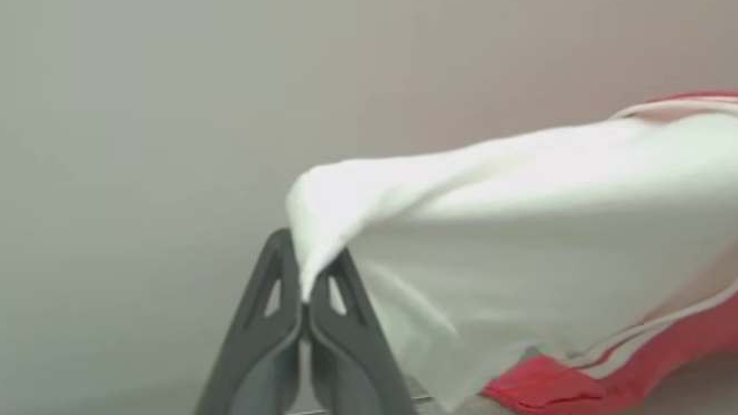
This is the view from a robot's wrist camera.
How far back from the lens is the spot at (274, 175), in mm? 361 mm
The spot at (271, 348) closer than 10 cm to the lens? yes
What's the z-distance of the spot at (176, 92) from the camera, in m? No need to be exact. 0.31 m
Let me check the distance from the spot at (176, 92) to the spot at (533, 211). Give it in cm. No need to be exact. 24 cm
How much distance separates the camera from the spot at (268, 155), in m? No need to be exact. 0.35 m
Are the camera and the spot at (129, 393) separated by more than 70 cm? no
